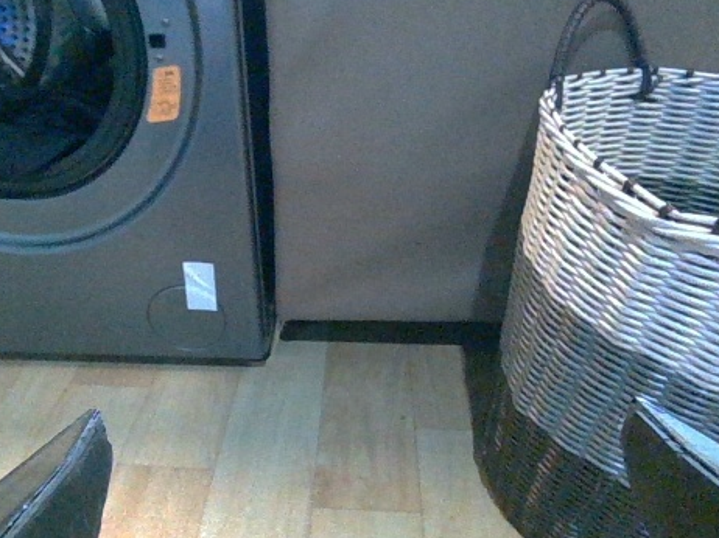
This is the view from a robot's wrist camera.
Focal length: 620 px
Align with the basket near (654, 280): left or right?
Right
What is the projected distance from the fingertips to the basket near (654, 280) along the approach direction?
32 cm
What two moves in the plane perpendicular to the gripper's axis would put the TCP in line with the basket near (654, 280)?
Right by 25 cm / down by 16 cm
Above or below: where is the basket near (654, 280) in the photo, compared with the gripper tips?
Above
